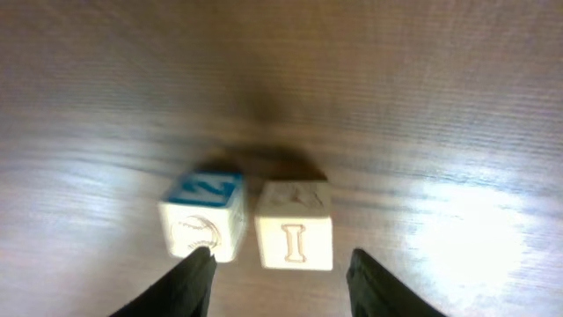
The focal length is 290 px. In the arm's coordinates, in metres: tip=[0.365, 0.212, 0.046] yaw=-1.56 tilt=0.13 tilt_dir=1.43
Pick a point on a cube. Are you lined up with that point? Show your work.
Cube: pixel (292, 218)
Going straight down, the gripper lands at: (287, 215)
Error right in the picture ≈ 0.002 m
Error up in the picture ≈ 0.000 m
Picture right, in the arm's axes = (cos(yaw), sin(yaw)) = (cos(-1.56), sin(-1.56)) = (0.011, -1.000)
Picture up, in the arm's axes = (-sin(yaw), cos(yaw)) = (1.000, 0.011)
Move = error right × picture right + error up × picture up = 0.002 × (0.011, -1.000) + 0.000 × (1.000, 0.011) = (0.000, -0.002) m
New position = tip + move = (0.365, 0.212) + (0.000, -0.002) = (0.365, 0.210) m
Length of the move = √(0.000² + (-0.002)²) = 0.002 m
Lined up (within 0.02 m)? 0.002 < 0.02, so yes
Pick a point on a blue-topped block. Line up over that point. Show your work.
Blue-topped block: pixel (206, 188)
Going straight down, the gripper lands at: (287, 215)
Error right in the picture ≈ -0.040 m
Error up in the picture ≈ 0.003 m
Picture right, in the arm's axes = (cos(yaw), sin(yaw)) = (cos(-1.56), sin(-1.56)) = (0.011, -1.000)
Picture up, in the arm's axes = (-sin(yaw), cos(yaw)) = (1.000, 0.011)
Move = error right × picture right + error up × picture up = -0.040 × (0.011, -1.000) + 0.003 × (1.000, 0.011) = (0.003, 0.040) m
New position = tip + move = (0.365, 0.212) + (0.003, 0.040) = (0.368, 0.252) m
Length of the move = √(0.003² + 0.040²) = 0.040 m
Lined up to begin with (within 0.02 m)? 0.040 ≥ 0.02, so no
